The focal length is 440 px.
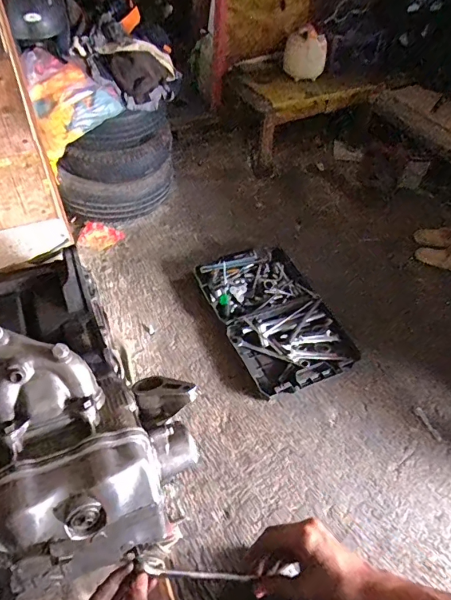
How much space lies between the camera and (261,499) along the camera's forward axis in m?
1.295

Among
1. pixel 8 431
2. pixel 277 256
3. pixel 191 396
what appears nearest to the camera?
pixel 8 431

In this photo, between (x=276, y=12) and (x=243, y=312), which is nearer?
(x=243, y=312)

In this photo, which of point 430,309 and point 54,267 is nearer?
point 54,267

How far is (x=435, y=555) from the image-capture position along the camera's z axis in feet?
4.042

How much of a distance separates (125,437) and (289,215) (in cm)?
179.9

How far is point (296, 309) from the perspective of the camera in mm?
1681

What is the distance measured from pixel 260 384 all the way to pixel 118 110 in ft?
3.695

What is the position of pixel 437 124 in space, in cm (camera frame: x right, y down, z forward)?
(98.3, -81.4, 202.8)

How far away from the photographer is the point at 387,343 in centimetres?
162.6

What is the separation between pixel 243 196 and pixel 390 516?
57.70 inches

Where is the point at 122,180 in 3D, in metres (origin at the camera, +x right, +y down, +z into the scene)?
(-0.433, -0.503, 1.843)

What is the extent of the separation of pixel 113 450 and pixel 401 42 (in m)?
2.344

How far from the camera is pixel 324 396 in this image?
4.915ft

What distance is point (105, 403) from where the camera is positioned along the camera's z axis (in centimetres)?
46.6

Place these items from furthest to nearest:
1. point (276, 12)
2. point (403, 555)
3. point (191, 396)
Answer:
point (276, 12) > point (403, 555) > point (191, 396)

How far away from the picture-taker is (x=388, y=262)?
1.777 m

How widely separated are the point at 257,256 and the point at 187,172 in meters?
0.859

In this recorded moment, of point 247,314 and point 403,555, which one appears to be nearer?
point 403,555

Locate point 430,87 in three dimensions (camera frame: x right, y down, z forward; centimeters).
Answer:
(93.0, -96.4, 198.3)

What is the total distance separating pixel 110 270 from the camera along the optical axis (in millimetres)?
1772

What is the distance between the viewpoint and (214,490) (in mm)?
1299

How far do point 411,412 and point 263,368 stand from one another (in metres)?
0.524
